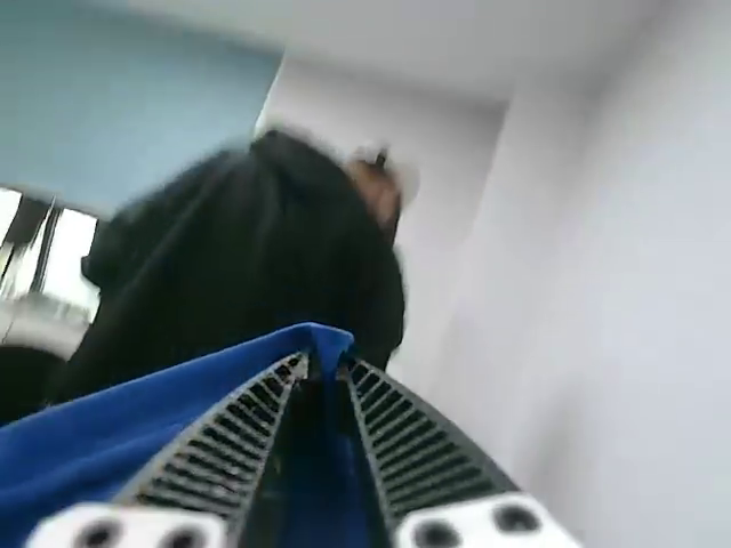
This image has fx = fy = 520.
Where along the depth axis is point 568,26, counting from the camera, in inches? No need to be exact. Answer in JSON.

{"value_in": 47}

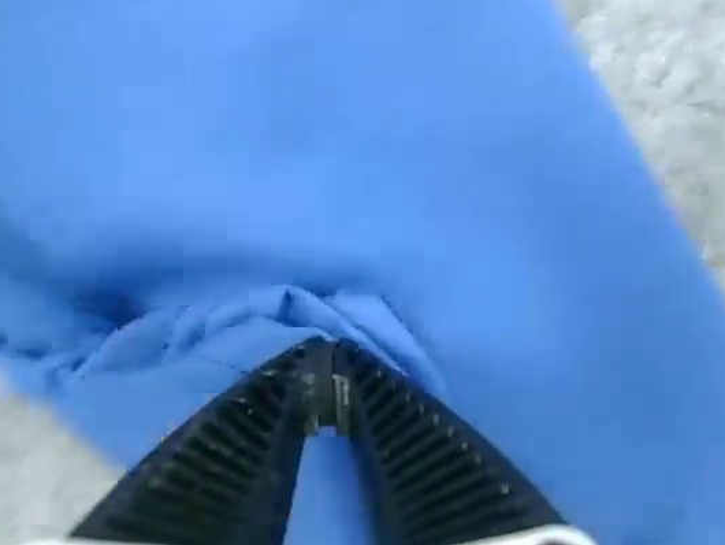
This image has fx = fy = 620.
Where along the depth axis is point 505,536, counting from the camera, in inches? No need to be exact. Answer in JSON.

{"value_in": 3}

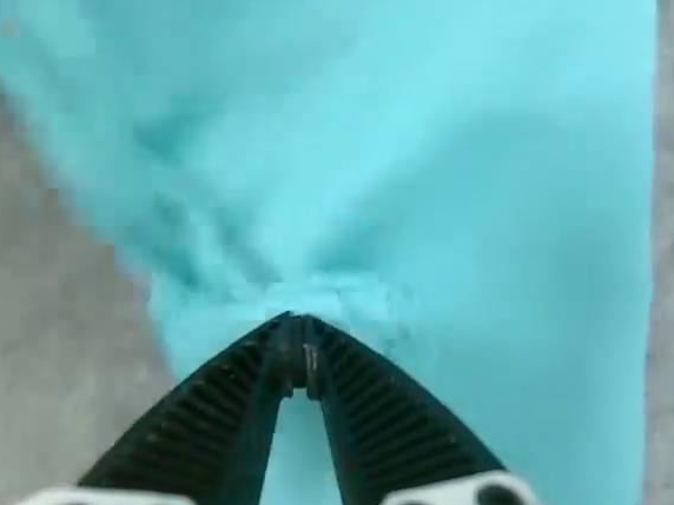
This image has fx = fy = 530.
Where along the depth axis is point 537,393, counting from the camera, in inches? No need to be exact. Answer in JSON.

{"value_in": 6}

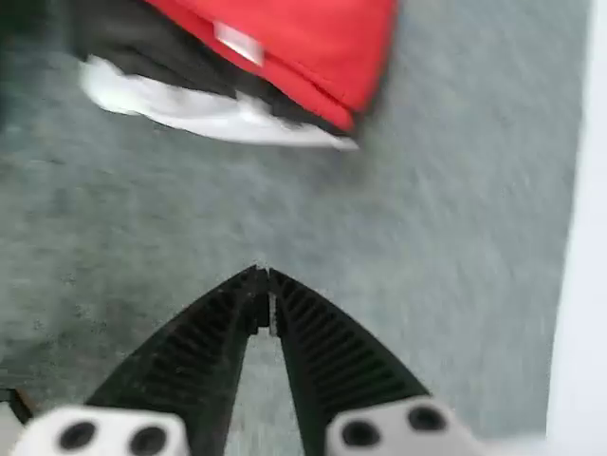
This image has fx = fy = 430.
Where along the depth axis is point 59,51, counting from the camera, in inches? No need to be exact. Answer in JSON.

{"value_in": 9}

